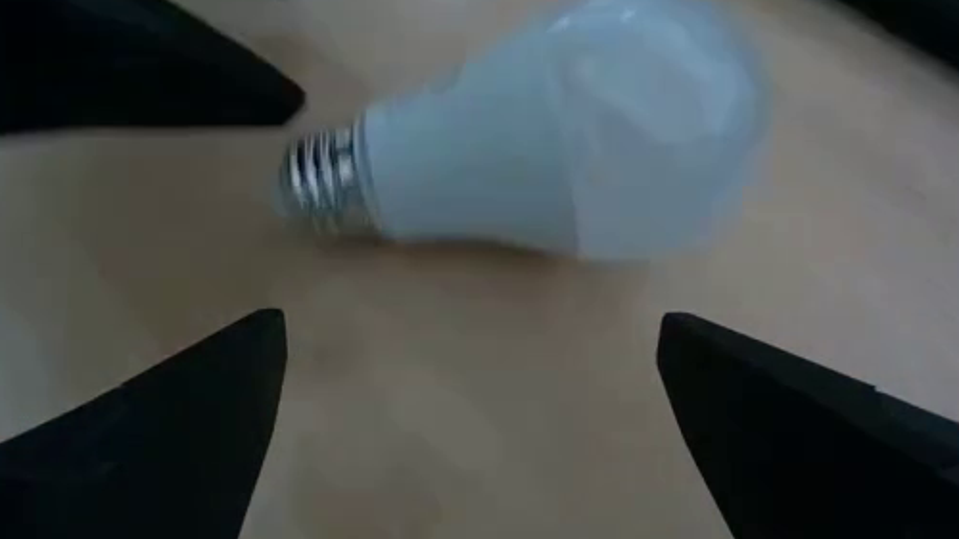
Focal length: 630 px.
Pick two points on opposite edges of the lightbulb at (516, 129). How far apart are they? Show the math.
Physical size ≈ 4.3 cm
Edges: (481, 59), (581, 255)
Size in pixels = sqrt((581 - 481)^2 + (255 - 59)^2) = 220 px
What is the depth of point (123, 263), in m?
0.151
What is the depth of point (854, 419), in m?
0.067
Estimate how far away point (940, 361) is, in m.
0.141
